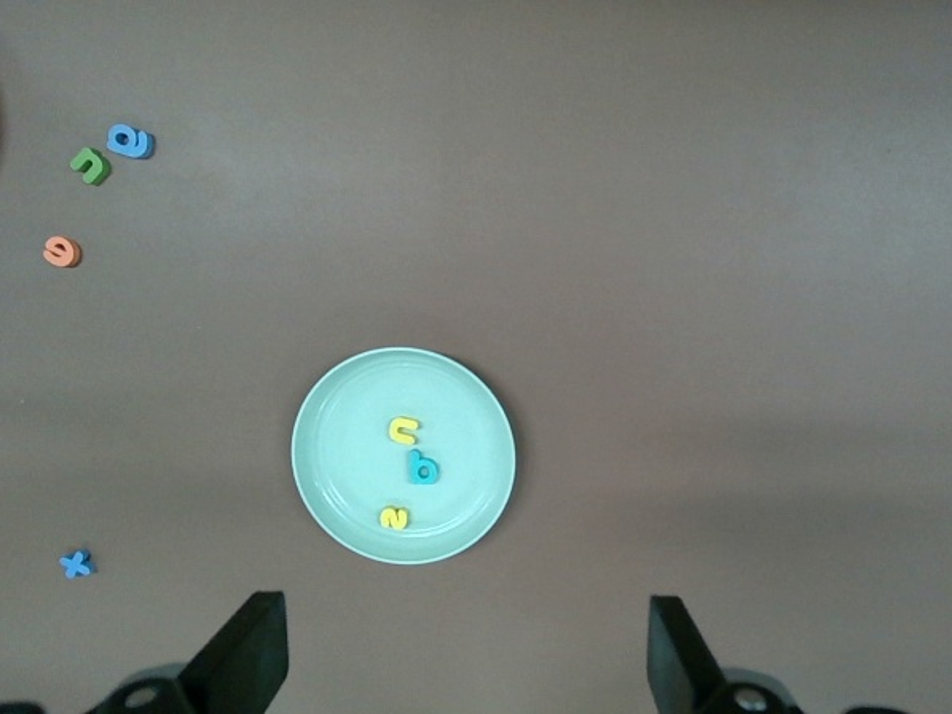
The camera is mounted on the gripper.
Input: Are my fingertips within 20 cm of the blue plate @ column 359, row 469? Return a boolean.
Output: false
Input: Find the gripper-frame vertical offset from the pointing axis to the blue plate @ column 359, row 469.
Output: down by 6.4 cm
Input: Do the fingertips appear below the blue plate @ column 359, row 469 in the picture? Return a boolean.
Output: true
